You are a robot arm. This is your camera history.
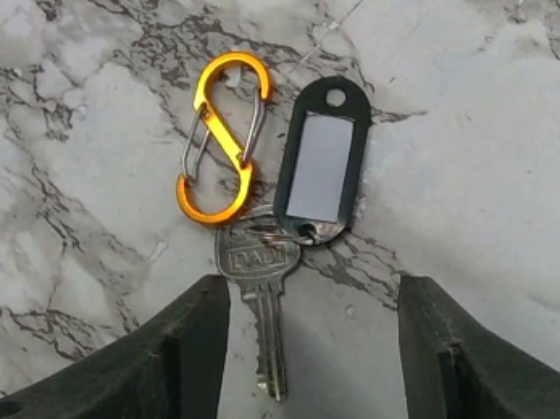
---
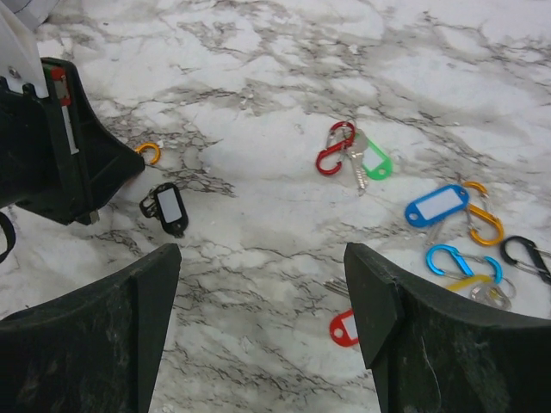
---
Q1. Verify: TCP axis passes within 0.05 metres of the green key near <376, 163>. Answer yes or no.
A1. no

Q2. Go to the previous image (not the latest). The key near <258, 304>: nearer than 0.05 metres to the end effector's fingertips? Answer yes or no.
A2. yes

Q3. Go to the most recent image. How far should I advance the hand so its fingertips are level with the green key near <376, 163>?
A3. Around 0.122 metres forward.

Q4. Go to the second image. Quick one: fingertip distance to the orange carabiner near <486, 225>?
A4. Approximately 0.192 metres.

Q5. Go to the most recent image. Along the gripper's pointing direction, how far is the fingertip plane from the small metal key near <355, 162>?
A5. Approximately 0.125 metres.

